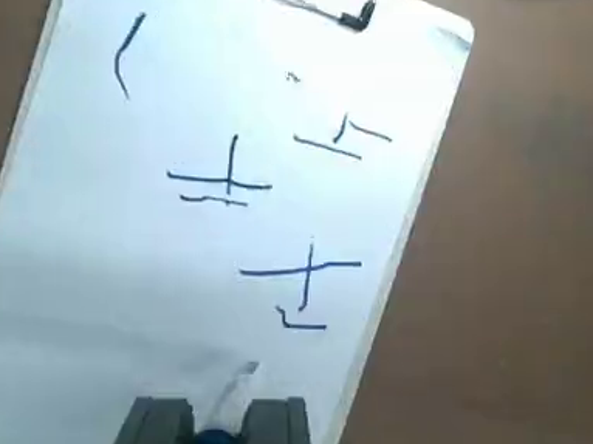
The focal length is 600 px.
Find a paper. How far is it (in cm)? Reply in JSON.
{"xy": [217, 164], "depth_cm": 32.2}
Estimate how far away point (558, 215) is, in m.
0.361
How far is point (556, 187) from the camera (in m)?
0.359
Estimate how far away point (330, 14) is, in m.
0.321
